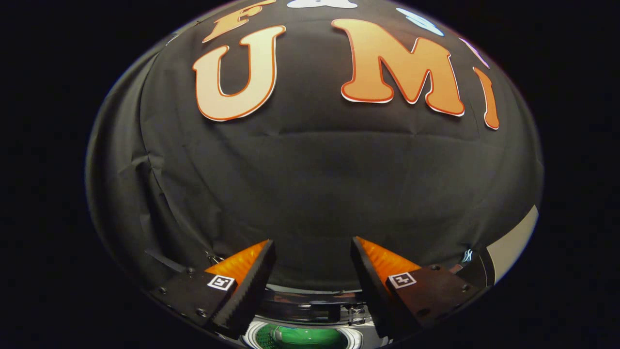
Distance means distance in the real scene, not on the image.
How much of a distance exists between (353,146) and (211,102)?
1.294ft

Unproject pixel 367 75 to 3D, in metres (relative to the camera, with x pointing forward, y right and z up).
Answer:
(0.253, 0.115, 0.258)

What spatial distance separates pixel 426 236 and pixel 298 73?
713 millimetres

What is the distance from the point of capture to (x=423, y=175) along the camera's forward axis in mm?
352

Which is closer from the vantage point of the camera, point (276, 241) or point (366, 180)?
point (366, 180)

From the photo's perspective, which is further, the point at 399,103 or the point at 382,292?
the point at 399,103

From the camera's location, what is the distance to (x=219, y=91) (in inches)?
11.52

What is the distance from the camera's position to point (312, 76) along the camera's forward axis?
26.9cm

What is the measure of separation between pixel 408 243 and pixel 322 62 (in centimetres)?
70.2

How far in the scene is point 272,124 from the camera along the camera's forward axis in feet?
1.093

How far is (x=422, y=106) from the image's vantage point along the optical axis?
0.881ft

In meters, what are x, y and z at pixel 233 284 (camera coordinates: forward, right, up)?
(0.065, -0.047, -0.070)

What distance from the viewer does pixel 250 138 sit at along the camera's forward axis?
356mm

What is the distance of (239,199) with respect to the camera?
463mm

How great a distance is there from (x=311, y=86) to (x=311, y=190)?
0.288 metres

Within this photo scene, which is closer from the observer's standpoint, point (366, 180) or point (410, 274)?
point (410, 274)

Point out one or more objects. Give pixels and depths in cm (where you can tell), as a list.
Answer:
- black booth cloth (310, 184): 39.9 cm
- washing machine (310, 305)

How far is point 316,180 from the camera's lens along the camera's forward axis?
391mm
